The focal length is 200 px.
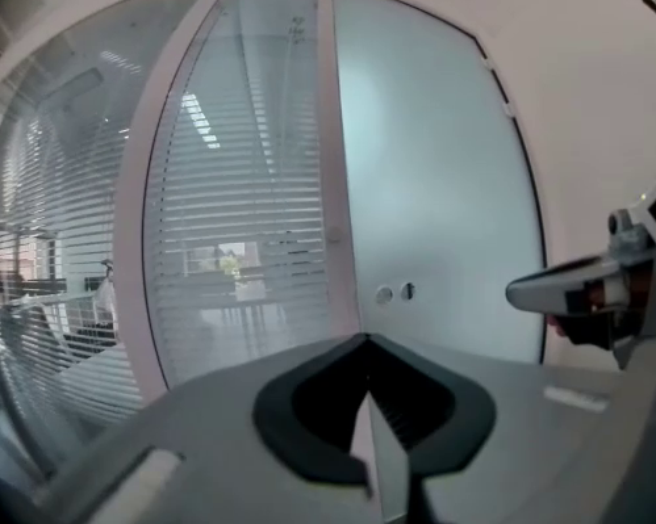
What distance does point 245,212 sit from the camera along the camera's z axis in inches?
13.93

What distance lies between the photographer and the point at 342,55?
1.275 feet

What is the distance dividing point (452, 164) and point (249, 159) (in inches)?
20.76

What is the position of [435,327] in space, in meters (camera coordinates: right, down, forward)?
(0.265, 0.173, 0.447)

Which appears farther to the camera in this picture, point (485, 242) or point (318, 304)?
point (485, 242)

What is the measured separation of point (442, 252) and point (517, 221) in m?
0.40

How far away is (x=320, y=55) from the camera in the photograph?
1.168 feet

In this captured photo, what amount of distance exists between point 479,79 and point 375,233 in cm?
88.8

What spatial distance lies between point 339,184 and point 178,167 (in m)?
0.33

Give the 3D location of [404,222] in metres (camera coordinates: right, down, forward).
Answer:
(0.176, -0.090, 0.428)

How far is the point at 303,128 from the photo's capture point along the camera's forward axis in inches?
14.34

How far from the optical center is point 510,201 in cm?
49.4

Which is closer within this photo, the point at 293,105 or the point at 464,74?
the point at 293,105

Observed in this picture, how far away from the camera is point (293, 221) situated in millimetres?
370

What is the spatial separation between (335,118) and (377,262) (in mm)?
335

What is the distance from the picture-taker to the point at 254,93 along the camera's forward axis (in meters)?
0.34

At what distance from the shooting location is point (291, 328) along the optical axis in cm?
37.5

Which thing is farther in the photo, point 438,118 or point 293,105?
point 438,118

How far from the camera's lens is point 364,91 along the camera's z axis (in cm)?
40.3

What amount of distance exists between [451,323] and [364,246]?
0.32m

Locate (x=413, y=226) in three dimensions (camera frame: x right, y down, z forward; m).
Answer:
(0.201, -0.082, 0.432)
